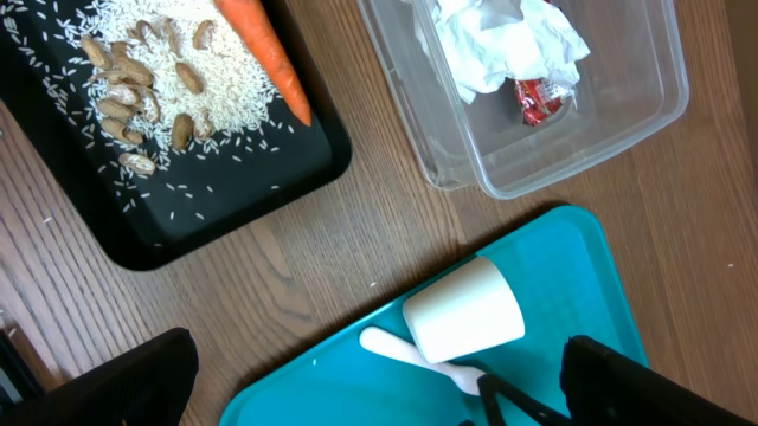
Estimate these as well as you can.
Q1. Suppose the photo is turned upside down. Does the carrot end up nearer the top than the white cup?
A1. No

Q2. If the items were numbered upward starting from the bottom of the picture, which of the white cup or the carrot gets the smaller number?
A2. The white cup

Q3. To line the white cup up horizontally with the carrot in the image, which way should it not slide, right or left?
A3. Right

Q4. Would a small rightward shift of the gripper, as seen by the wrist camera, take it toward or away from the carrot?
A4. Away from

